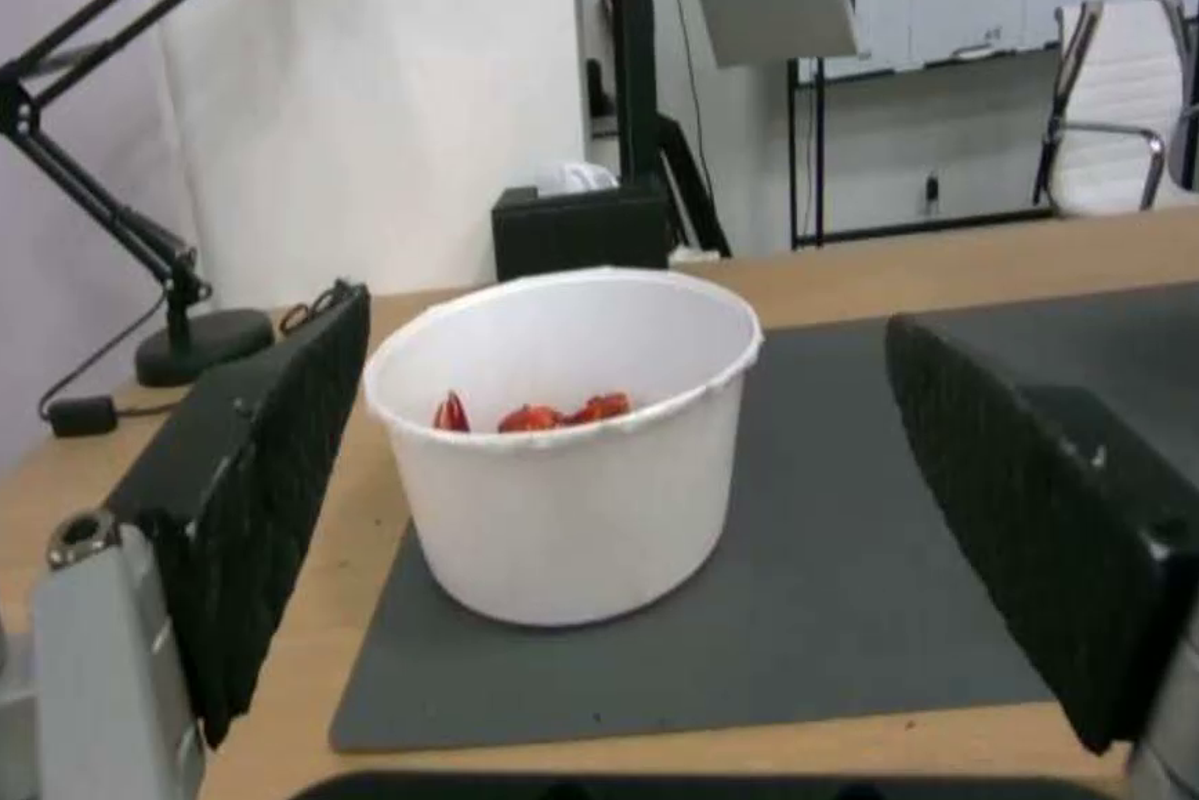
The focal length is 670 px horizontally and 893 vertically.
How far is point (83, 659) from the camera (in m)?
0.061
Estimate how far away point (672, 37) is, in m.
2.921
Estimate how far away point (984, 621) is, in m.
0.319
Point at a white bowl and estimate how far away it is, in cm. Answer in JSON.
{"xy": [567, 525], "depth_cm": 31.6}
